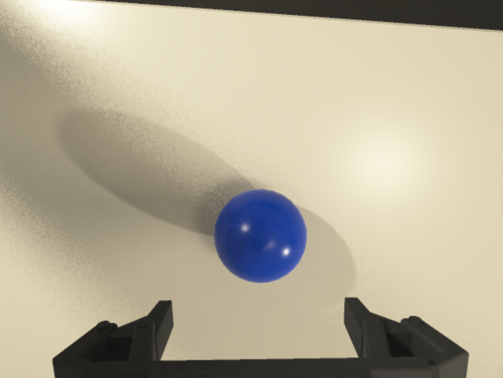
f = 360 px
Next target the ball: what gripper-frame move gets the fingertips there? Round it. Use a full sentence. The fingertips need to go 0 cm to the right, 1 cm up and 7 cm forward.
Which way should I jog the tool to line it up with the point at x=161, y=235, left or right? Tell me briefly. For the point at x=161, y=235, it's left.
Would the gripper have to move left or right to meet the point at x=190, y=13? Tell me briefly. That's left.
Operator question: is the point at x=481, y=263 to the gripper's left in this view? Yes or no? no
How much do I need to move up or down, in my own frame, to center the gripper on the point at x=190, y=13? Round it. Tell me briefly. 15 cm up relative to the gripper axis.
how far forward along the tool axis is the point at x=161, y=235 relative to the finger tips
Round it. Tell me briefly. That'd be 14 cm.
